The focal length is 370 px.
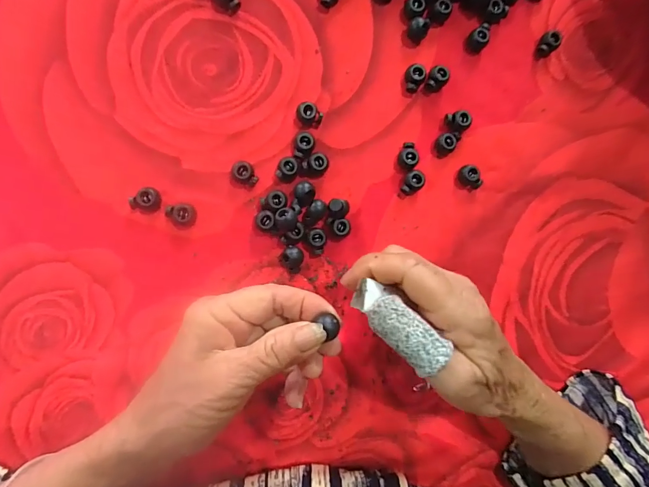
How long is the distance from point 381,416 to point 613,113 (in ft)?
1.007

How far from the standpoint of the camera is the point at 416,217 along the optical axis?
283 mm

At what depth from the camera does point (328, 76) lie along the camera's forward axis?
27.7cm

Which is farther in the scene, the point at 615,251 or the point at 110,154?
the point at 615,251

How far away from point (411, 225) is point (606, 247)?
16.6 cm

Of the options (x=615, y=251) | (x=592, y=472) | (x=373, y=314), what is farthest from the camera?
(x=615, y=251)

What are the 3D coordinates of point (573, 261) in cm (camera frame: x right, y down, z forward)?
(20.1, 1.4, 30.0)

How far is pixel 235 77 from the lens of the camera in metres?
0.267

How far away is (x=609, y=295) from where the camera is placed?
30.1cm

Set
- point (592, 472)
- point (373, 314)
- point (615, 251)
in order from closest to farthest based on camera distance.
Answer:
point (373, 314), point (592, 472), point (615, 251)

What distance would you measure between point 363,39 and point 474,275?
198 mm

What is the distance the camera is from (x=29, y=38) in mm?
244

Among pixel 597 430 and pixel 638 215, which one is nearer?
pixel 597 430

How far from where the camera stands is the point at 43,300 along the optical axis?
247 mm

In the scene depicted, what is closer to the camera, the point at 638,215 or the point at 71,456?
the point at 71,456

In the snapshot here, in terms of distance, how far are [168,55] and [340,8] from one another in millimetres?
130

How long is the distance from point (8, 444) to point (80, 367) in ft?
0.204

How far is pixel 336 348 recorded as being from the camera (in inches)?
8.42

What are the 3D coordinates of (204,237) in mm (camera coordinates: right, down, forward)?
(-85, -4, 264)

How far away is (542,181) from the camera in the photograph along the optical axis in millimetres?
297

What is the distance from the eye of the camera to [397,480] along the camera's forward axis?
0.246 metres

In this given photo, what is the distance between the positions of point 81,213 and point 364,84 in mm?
219

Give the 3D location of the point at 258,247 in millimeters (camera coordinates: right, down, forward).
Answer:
(-48, 3, 270)
